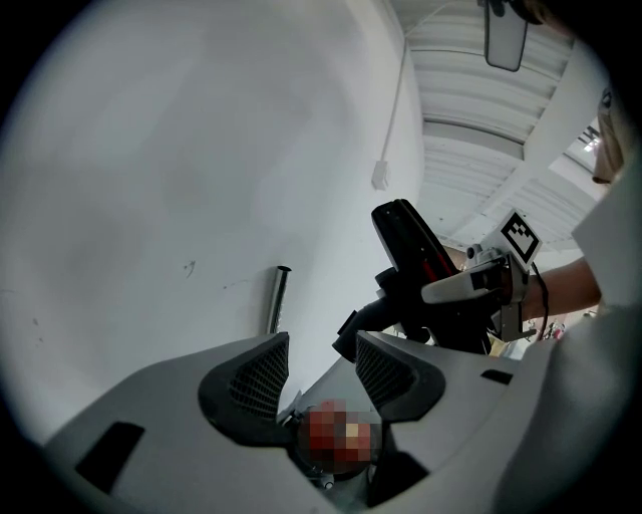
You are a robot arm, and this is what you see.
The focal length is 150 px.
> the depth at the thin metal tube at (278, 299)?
Estimated at 30.2 centimeters.
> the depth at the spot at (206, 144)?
Estimated at 12.7 centimeters.
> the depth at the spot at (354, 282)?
Estimated at 74.7 centimeters.
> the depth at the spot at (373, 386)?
Estimated at 7.0 centimeters.
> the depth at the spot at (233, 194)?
Estimated at 18.2 centimeters.
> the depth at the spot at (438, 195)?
Estimated at 260.3 centimeters.
